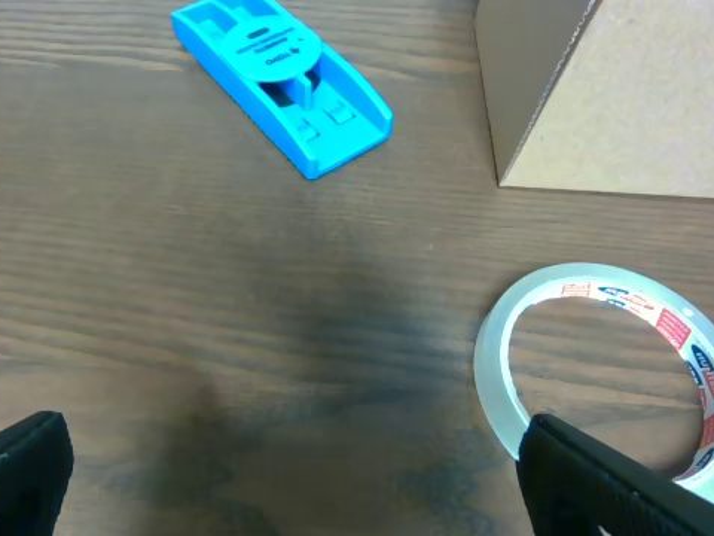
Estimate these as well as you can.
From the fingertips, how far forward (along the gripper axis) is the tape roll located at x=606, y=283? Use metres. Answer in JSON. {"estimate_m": 0.102}
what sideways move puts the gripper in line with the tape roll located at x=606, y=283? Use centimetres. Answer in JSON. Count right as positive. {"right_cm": 12.8}
